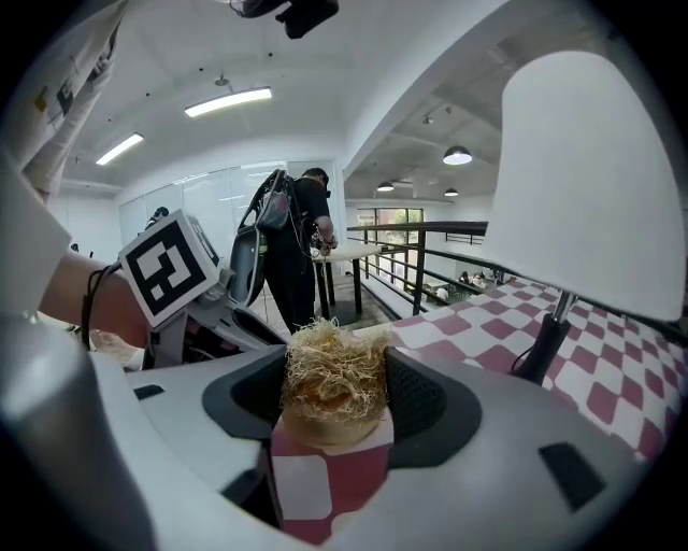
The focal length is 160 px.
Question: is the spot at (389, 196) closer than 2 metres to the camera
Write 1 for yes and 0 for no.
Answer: 0

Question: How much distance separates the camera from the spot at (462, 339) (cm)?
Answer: Estimated at 26.6 centimetres.

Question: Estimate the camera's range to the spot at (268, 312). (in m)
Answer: That's 2.056 metres.

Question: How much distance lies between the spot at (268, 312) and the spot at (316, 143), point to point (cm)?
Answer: About 315.8 centimetres apart.

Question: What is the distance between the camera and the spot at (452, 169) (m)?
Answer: 4.945 metres from the camera.

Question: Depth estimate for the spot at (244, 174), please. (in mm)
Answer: The camera is 2636 millimetres from the spot at (244, 174).

